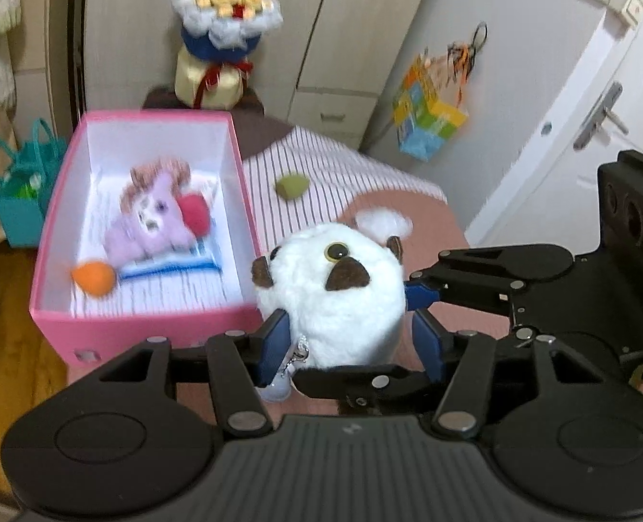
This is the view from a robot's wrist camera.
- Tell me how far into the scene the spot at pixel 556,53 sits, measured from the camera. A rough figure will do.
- About 576 millimeters from the camera.
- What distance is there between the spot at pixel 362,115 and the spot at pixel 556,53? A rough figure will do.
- Around 824 millimeters, point to point.
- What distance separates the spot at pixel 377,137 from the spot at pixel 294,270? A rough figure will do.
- It's about 1306 millimeters.
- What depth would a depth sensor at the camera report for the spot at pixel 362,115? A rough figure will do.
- Estimated at 1305 millimeters.
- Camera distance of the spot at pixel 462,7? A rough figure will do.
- Approximately 823 millimeters.
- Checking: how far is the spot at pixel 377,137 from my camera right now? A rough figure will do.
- I'd say 1353 millimeters.
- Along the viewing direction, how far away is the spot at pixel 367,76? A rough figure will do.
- Its depth is about 1158 millimeters.
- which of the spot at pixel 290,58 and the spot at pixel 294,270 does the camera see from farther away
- Probably the spot at pixel 290,58.
